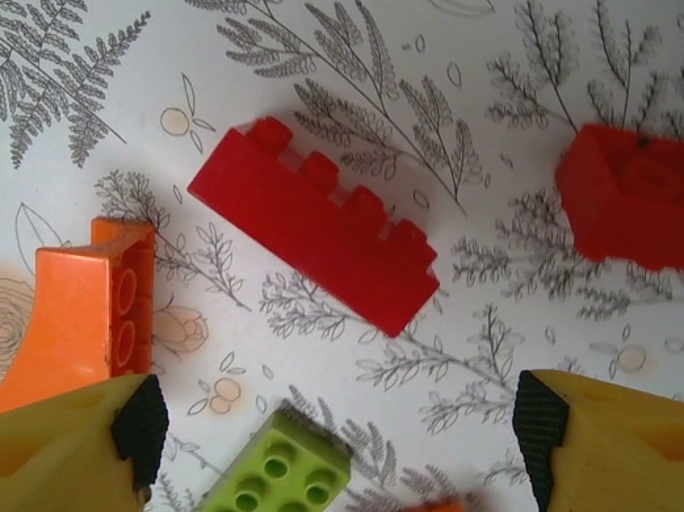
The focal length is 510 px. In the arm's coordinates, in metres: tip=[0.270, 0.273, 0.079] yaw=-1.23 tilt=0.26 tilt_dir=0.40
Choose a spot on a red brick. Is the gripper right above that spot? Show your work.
Red brick: pixel (318, 222)
Where the gripper would land: (341, 320)
Error right in the picture ≈ -0.006 m
Error up in the picture ≈ 0.025 m
Picture right, in the arm's axes = (cos(yaw), sin(yaw)) = (cos(-1.23), sin(-1.23)) = (0.334, -0.942)
Picture up, in the arm's axes = (-sin(yaw), cos(yaw)) = (0.942, 0.334)
Move = error right × picture right + error up × picture up = -0.006 × (0.334, -0.942) + 0.025 × (0.942, 0.334) = (0.022, 0.014) m
Goal = tip + move = (0.270, 0.273) + (0.022, 0.014) = (0.292, 0.287) m
Distance to move = √(0.022² + 0.014²) = 0.026 m
Lined up (within 0.02 m)? 0.026 ≥ 0.02, so no
